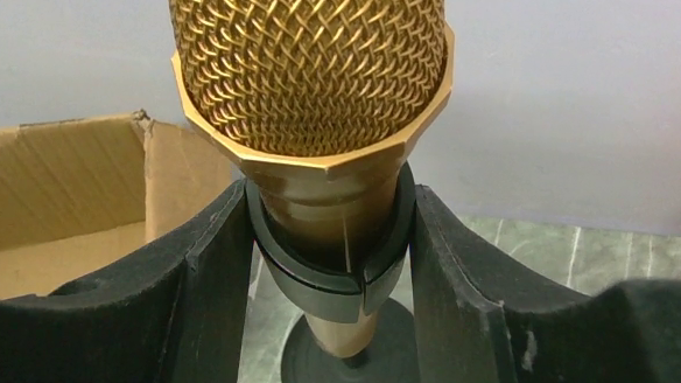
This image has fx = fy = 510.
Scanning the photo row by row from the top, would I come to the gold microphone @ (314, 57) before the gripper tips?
Yes.
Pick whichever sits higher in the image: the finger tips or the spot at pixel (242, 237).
The finger tips.
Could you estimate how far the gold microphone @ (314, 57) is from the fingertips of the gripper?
~79 mm.
